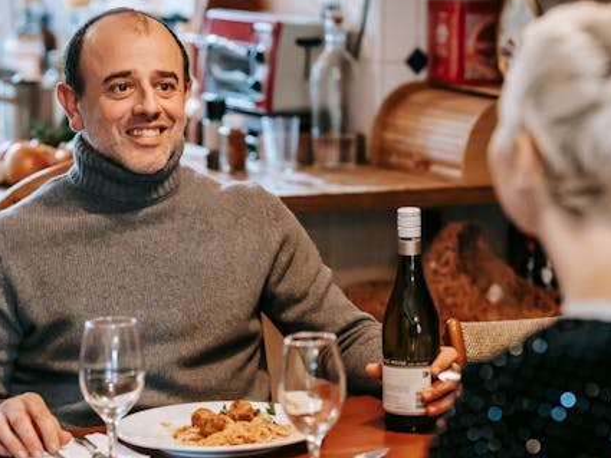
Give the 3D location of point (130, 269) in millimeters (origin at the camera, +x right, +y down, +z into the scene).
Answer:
(-268, 62, 2439)

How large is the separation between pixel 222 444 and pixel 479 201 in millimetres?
1799

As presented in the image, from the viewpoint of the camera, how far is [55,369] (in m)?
2.41

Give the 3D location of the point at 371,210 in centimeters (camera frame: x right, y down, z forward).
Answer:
(16, -4, 376)

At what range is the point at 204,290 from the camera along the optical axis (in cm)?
247

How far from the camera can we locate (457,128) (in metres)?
3.73

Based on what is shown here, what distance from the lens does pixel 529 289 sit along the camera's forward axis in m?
3.61

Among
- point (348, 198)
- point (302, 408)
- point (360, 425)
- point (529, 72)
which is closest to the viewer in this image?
point (529, 72)

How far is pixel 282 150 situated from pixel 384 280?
48 cm

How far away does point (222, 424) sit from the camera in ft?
6.78

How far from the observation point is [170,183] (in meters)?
2.50

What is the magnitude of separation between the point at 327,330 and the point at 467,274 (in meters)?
1.14

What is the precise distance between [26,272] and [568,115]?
1233mm

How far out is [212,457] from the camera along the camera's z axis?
2023 mm

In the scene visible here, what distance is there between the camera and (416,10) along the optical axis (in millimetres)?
4033

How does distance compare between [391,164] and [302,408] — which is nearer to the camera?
[302,408]

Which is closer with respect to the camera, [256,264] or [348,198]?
[256,264]

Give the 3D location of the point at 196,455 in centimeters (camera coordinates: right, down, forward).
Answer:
(-14, 29, 203)

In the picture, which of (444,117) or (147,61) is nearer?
(147,61)

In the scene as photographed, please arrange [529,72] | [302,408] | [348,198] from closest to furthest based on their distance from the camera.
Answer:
[529,72] < [302,408] < [348,198]

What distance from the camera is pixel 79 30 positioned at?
251 cm

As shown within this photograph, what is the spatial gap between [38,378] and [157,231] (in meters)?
0.29

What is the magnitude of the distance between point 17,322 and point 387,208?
1.49 m
